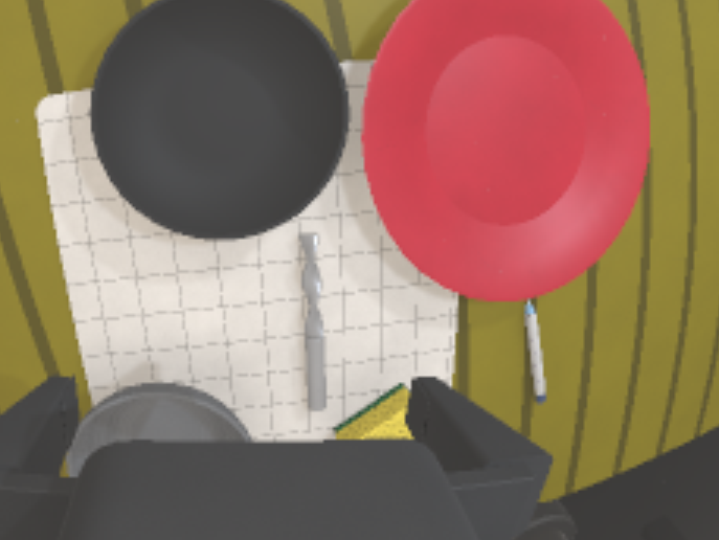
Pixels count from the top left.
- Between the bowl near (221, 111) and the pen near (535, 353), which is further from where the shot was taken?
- The pen lies farther out.
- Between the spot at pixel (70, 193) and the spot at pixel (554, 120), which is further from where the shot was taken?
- The spot at pixel (554, 120) lies farther out.
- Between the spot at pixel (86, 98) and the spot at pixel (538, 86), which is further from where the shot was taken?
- The spot at pixel (538, 86) lies farther out.
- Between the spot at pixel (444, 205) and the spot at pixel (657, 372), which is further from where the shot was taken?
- The spot at pixel (657, 372) lies farther out.
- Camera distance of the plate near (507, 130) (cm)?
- 35.1 cm.
